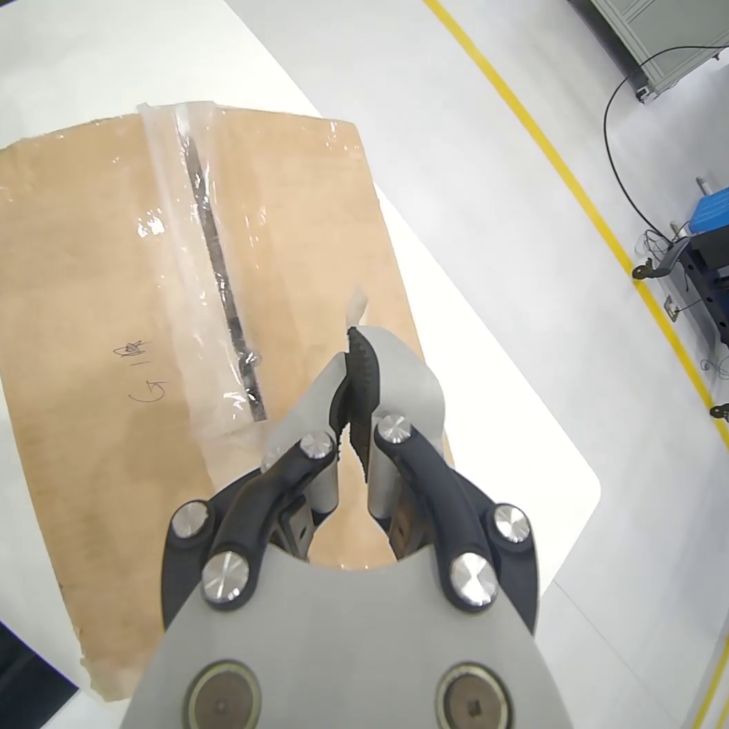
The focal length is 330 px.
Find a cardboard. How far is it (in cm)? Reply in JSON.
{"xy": [91, 236], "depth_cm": 17.9}
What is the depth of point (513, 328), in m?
1.26
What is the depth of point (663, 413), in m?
1.58
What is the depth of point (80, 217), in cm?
17.8
